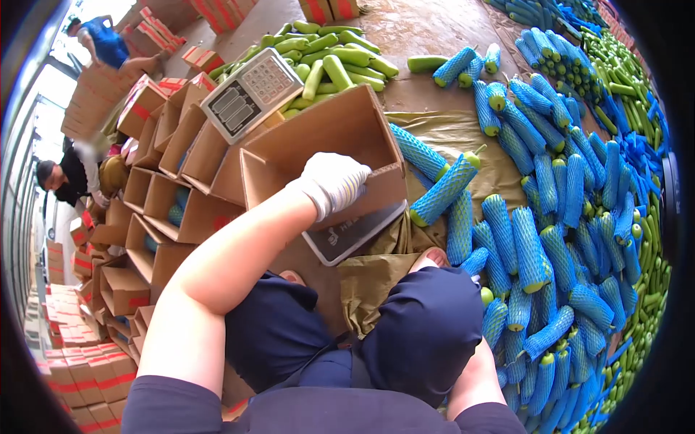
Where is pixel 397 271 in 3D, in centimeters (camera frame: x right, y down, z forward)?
(16.4, 17.2, 59.0)

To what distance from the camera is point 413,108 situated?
2.374 feet

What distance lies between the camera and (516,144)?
1.848 ft

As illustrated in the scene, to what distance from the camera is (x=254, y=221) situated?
22.6 cm

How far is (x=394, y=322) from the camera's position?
26.2 cm

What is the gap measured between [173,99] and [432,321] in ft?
3.786

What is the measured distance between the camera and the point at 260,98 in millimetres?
464

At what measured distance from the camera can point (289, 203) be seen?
0.802 feet

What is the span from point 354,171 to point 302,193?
8.1 cm

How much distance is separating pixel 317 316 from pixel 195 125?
2.755 ft

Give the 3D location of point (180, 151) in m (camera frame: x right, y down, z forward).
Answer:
(-0.625, -0.231, 0.694)

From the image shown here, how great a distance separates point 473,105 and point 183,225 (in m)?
1.061

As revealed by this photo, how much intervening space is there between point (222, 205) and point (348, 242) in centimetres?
38.8

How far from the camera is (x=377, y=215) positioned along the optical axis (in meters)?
0.604

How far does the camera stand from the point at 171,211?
2.205 ft

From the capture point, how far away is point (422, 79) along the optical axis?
0.734 m

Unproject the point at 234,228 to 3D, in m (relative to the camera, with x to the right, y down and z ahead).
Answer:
(-0.110, 0.019, 0.217)

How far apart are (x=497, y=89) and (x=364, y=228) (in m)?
0.659
